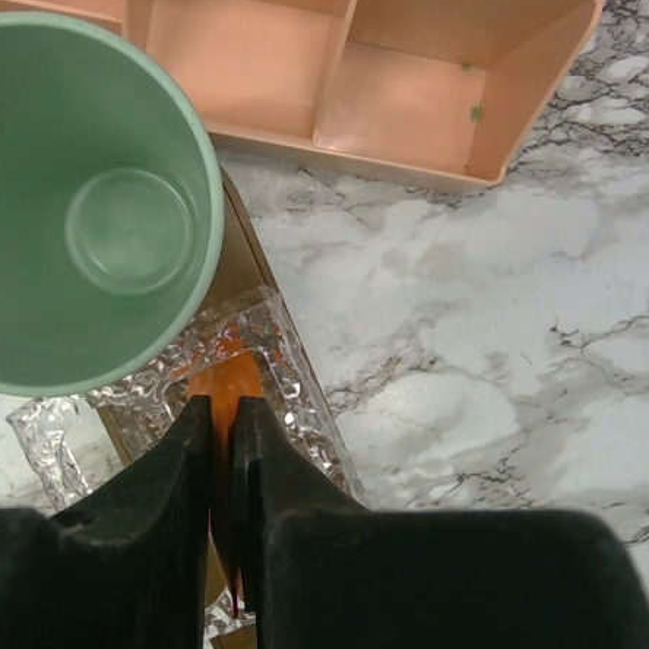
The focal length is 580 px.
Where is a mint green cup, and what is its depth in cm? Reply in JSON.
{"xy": [32, 190], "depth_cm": 21.4}
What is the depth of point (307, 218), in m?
0.286
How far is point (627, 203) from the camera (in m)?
0.291
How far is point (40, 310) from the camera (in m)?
0.195
